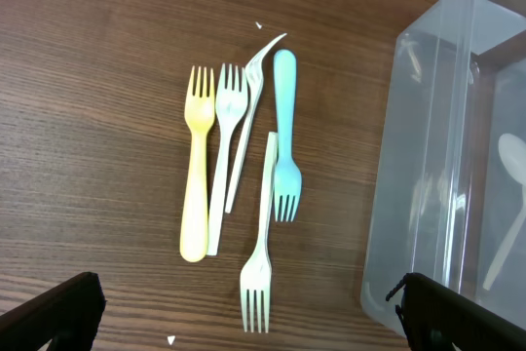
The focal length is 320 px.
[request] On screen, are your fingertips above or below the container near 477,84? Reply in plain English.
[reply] The fingertips appear below the container near 477,84 in the photo.
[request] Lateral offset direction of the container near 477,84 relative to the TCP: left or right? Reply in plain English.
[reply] Relative to the gripper, the container near 477,84 is on the right.
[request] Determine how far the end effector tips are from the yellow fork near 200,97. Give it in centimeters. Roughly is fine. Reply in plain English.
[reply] Measured from the fingertips, the yellow fork near 200,97 is 21 cm away.
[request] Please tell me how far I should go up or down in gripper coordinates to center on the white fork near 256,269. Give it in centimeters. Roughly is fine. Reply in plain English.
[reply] The gripper's vertical error to the white fork near 256,269, expressed in its own frame, is 11 cm down.
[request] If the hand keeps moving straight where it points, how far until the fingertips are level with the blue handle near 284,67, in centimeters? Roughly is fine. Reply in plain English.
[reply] Counting only the direction the gripper points, the blue handle near 284,67 is ahead of the jaw tips by 23 cm.
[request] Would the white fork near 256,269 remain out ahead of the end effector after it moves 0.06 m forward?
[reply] Yes
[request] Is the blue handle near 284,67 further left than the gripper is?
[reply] No
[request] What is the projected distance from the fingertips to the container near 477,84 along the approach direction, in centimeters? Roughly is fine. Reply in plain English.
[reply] Moving straight along its axis, the tool tip reaches the level of the container near 477,84 after 30 cm.
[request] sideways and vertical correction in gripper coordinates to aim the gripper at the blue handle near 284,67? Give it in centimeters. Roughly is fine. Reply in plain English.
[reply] The alignment correction needed for the blue handle near 284,67 in the tool frame is 3 cm to the right and 3 cm up.
